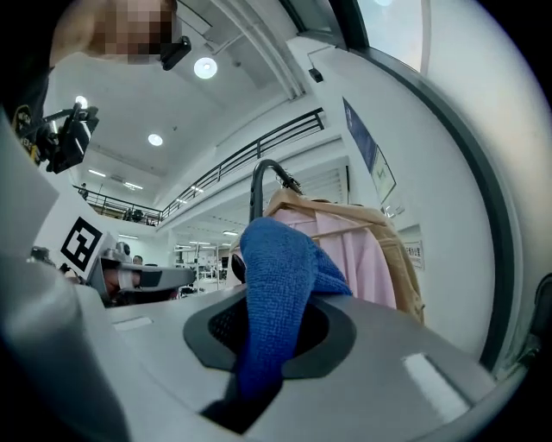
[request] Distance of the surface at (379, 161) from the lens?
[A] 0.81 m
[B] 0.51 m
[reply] [B] 0.51 m
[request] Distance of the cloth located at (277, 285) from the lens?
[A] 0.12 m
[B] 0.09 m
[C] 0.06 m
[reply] [C] 0.06 m
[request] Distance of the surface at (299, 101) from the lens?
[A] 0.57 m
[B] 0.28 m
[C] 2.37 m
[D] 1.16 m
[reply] [C] 2.37 m
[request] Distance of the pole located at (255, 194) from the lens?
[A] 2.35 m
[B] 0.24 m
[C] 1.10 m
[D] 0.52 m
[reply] [B] 0.24 m
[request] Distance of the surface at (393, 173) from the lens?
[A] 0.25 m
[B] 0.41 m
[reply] [B] 0.41 m
